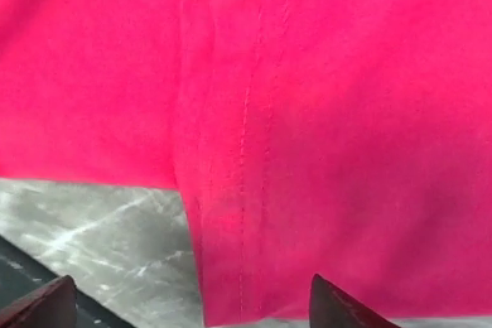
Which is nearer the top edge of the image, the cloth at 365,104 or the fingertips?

the cloth at 365,104

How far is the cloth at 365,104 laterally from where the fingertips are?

2.0 inches right

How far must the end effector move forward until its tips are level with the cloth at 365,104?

1.5 inches

